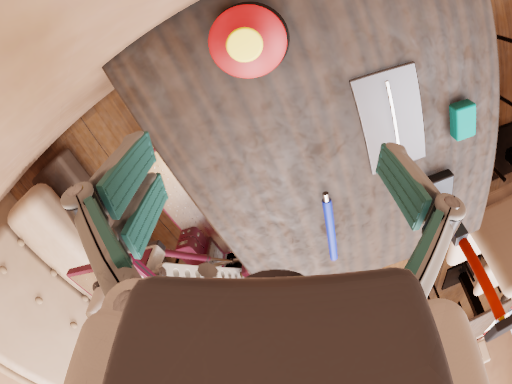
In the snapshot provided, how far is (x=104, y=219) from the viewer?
0.234ft

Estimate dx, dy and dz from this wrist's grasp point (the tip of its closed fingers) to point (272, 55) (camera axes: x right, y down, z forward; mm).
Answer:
(16, -168, 182)

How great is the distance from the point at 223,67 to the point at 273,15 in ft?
0.332

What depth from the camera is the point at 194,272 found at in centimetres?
85.6

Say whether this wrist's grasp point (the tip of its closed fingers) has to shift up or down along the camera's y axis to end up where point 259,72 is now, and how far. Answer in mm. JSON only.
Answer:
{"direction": "up", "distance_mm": 150}

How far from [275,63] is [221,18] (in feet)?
0.321

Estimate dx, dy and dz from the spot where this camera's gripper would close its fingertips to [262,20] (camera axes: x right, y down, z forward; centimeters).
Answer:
(0.2, -20.7, 15.1)

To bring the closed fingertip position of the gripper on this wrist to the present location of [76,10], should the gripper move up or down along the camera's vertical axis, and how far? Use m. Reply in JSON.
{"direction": "up", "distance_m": 0.117}

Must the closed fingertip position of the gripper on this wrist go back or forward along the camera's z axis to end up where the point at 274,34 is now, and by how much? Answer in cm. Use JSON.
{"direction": "forward", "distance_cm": 16.3}

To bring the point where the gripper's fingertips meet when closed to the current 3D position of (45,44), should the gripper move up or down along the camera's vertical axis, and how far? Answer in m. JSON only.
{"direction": "up", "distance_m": 0.103}

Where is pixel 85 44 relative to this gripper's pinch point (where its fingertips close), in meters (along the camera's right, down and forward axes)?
(-0.198, -0.149, 0.078)

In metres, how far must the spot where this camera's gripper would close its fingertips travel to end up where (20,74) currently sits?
0.233

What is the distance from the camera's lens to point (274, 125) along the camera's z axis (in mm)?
469

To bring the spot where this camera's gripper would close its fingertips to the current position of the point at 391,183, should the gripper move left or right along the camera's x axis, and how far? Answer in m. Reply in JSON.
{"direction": "right", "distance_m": 0.061}

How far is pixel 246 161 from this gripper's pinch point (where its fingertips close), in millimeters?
392

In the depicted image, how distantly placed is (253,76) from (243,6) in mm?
102

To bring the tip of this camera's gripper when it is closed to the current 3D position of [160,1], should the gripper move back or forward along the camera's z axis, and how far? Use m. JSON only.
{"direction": "forward", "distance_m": 0.099}

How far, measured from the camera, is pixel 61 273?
4.511ft

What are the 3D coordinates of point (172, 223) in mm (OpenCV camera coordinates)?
(-596, 225, 1756)

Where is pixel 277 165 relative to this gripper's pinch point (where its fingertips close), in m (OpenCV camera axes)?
(0.038, -0.038, 0.392)
